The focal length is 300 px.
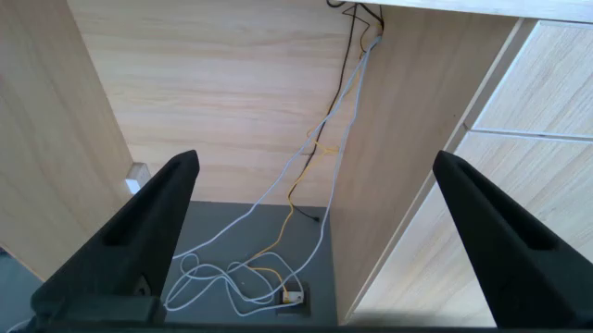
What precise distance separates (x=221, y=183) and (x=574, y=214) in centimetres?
99.0

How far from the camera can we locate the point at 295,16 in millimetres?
752

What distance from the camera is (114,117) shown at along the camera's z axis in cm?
96.1

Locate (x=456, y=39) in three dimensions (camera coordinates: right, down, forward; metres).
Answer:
(0.213, -0.182, 0.417)

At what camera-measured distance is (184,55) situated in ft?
2.706

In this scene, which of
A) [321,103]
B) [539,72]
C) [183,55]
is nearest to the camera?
[539,72]

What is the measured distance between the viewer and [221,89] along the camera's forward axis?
0.897 meters

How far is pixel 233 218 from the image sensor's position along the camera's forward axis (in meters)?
1.198

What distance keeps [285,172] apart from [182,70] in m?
0.476

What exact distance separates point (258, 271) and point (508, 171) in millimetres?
852

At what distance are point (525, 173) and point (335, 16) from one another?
1.785ft

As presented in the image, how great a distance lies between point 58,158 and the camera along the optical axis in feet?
2.458

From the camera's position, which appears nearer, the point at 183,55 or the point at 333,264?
the point at 183,55

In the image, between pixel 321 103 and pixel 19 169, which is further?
pixel 321 103

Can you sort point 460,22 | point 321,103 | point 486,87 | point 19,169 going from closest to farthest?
1. point 486,87
2. point 460,22
3. point 19,169
4. point 321,103

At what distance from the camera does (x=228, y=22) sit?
2.511 feet

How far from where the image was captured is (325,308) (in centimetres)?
103.0

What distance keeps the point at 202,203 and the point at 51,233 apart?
0.530m

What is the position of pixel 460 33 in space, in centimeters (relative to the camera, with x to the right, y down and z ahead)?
(21.4, -18.5, 40.7)

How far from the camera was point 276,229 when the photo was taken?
117.9 centimetres

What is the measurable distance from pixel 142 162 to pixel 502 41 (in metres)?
1.095

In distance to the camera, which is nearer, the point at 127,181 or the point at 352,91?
the point at 352,91

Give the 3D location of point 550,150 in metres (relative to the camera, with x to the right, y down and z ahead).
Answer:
(0.316, -0.032, 0.391)
